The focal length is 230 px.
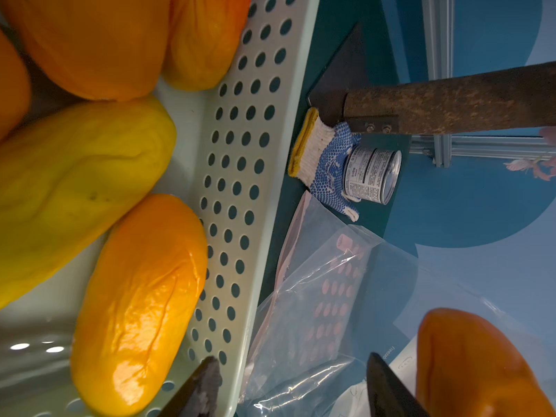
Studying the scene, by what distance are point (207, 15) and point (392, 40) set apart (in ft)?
1.209

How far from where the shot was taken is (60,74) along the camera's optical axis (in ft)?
0.330

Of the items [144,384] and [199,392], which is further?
[144,384]

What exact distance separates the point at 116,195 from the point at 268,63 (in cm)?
10.4

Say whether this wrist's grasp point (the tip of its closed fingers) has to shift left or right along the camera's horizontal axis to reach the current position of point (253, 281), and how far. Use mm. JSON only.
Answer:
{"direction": "left", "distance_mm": 20}

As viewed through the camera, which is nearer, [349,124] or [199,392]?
[199,392]

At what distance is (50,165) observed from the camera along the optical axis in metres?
0.100

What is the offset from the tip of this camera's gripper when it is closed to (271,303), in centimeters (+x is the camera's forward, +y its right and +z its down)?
(17.8, -1.3, 4.8)

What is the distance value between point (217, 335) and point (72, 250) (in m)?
0.090

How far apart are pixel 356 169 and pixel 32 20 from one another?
0.300 meters

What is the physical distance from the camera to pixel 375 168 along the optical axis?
1.009ft

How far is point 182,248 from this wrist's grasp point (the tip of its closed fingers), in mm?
77

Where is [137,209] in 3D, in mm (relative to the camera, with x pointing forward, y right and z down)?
(133, -76, 1)

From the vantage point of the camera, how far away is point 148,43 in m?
0.103

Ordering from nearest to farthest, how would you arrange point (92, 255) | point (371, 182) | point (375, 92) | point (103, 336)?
point (103, 336)
point (92, 255)
point (375, 92)
point (371, 182)

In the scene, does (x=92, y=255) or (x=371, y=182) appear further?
(x=371, y=182)

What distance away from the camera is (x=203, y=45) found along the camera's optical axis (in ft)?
0.434

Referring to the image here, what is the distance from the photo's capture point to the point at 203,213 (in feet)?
0.557

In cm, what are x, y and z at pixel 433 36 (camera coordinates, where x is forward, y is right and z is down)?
(33.9, 22.4, -23.0)

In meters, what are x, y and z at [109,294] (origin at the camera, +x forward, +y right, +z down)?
(0.117, -0.081, 0.040)

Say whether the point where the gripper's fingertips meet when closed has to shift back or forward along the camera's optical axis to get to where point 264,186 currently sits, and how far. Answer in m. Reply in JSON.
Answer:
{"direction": "forward", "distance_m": 0.047}

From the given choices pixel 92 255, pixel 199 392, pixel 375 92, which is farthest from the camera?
pixel 375 92

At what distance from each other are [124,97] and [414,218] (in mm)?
640

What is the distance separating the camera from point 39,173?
98 millimetres

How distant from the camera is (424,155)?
606 millimetres

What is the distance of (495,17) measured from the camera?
1.125 ft

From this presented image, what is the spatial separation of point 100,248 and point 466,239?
0.667 metres
